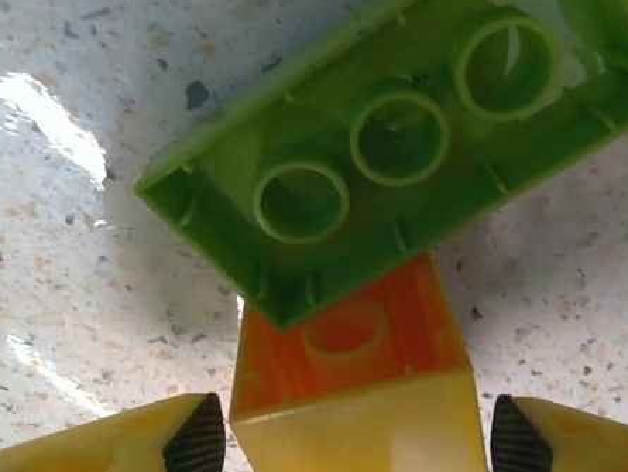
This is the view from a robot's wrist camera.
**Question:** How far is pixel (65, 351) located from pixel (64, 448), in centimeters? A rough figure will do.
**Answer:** 4

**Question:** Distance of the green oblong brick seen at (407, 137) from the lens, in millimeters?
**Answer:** 76

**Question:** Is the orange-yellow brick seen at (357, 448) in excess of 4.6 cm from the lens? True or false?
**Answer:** True

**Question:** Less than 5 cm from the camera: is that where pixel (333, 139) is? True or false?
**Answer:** False

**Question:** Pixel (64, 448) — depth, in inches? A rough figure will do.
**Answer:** 3

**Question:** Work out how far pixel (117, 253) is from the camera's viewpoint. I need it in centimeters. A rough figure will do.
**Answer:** 9

